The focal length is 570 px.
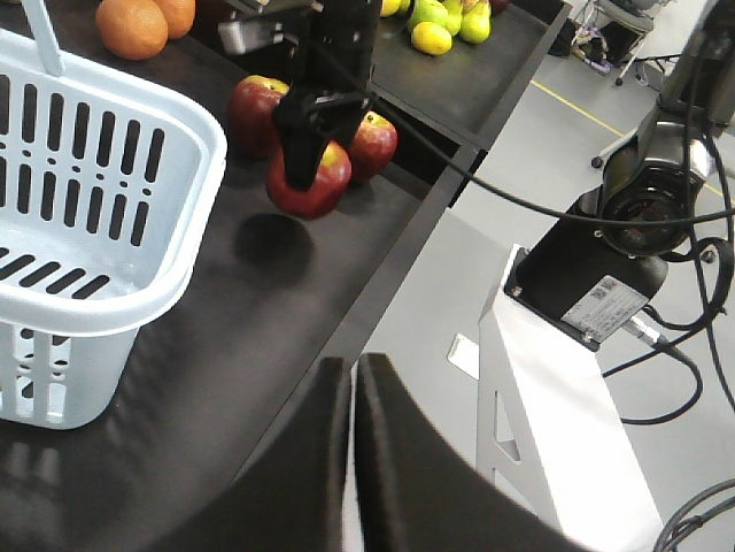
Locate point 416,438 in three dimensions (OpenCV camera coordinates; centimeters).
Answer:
(0.9, 2.7, 8.4)

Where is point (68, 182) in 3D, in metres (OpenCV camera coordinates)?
(-0.207, -0.052, 0.409)

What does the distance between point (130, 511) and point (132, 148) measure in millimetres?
235

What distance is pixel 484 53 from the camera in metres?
1.242

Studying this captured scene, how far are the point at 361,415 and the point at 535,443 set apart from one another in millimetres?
331

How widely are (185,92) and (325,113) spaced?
0.999 feet

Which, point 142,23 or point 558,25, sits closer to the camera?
point 142,23

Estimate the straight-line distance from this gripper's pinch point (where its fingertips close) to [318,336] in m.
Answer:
0.379

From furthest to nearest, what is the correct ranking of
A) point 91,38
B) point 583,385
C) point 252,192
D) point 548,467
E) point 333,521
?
point 91,38 → point 252,192 → point 583,385 → point 548,467 → point 333,521

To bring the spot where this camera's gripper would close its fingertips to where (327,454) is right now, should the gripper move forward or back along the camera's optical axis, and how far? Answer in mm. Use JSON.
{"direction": "back", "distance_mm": 41}

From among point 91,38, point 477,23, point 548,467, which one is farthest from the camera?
point 477,23

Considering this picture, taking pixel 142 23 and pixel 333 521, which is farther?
pixel 142 23

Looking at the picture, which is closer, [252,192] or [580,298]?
[580,298]

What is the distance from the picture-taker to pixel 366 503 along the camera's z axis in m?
0.082

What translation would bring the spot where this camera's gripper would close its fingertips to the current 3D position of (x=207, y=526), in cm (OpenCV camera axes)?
(-1.6, -0.1, -5.9)

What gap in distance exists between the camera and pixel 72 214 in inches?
17.19

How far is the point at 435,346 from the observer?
159.2cm

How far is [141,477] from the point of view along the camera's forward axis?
359mm

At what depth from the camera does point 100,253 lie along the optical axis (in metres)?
0.444

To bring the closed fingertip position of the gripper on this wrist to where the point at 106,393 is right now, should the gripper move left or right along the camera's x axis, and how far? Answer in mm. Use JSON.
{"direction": "left", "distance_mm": 149}

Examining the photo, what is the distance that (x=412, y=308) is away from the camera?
1.672 metres

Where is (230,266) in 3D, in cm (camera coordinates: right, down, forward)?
(-11.5, 1.1, 51.7)

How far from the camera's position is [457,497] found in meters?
0.069

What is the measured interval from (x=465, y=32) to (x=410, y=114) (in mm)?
609

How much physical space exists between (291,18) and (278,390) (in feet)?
0.975

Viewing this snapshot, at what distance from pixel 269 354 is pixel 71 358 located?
0.617 feet

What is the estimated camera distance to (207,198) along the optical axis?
1.102 ft
